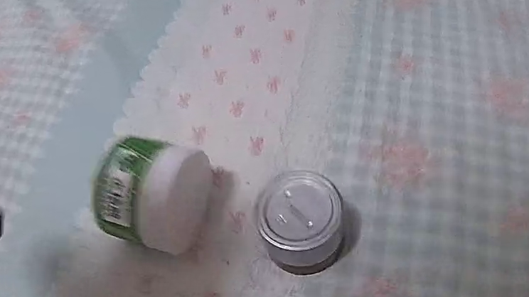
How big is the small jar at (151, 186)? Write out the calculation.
True size ≈ 6.1 cm
Edge pixels: (138, 242), (162, 141)
Size in pixels = √((162 - 138)² + (242 - 141)²) = 104 px
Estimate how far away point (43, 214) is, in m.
0.29
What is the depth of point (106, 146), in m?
0.32
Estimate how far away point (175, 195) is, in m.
0.24
